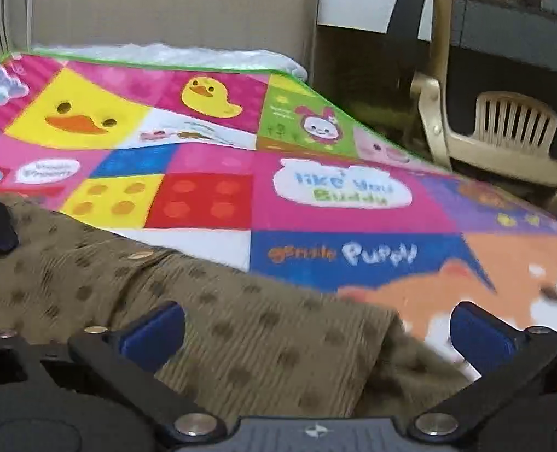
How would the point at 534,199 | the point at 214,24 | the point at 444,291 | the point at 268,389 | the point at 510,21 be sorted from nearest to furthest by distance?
the point at 268,389, the point at 444,291, the point at 510,21, the point at 534,199, the point at 214,24

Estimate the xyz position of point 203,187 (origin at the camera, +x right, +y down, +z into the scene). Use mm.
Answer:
(-74, -38, 399)

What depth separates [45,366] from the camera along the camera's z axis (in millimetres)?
78

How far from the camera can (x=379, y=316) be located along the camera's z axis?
204 millimetres

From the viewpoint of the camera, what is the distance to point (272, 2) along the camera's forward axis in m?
1.146

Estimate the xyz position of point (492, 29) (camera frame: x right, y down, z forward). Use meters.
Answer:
(0.442, -0.413, 0.702)

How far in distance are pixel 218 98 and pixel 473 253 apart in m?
0.570

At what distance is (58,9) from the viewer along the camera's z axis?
146.2cm

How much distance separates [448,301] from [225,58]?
1.039 meters

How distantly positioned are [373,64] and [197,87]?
857 millimetres

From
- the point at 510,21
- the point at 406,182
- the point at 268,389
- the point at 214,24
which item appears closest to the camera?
the point at 268,389

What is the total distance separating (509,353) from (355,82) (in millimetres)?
1455

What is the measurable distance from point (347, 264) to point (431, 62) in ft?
2.319

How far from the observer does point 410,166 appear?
728 millimetres

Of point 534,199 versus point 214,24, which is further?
point 214,24

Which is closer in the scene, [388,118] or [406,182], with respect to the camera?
[406,182]

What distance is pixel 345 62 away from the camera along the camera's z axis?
54.43 inches

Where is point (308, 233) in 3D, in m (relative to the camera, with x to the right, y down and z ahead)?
(0.025, 0.006, 0.343)

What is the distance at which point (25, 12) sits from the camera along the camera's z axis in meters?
1.880

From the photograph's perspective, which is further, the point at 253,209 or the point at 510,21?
the point at 510,21

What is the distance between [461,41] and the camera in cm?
75.7

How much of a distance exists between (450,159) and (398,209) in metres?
0.528

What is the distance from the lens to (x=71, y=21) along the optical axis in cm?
145.7
